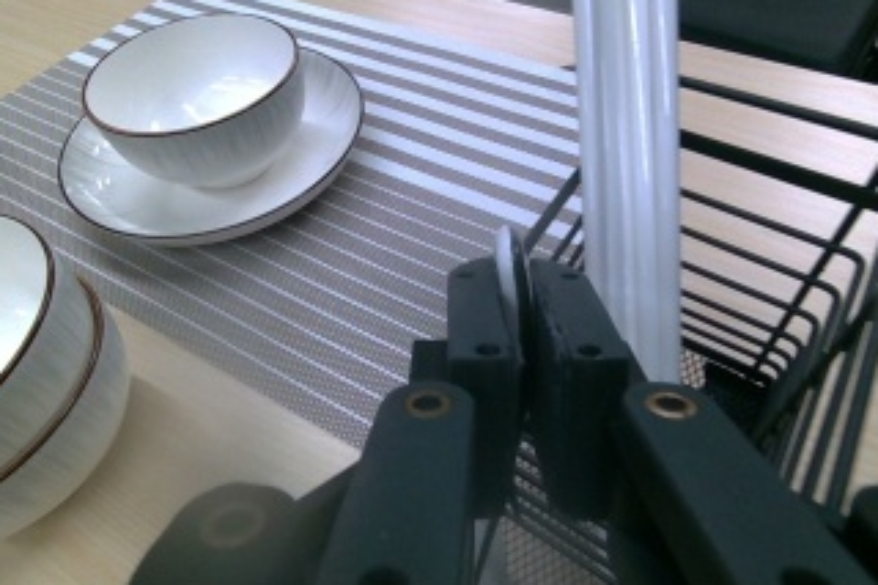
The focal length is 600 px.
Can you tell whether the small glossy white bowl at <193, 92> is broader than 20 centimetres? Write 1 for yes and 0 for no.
0
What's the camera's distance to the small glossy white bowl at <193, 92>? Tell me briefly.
Depth: 35.5 centimetres.
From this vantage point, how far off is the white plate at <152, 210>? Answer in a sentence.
It's roughly 35.1 centimetres from the lens.
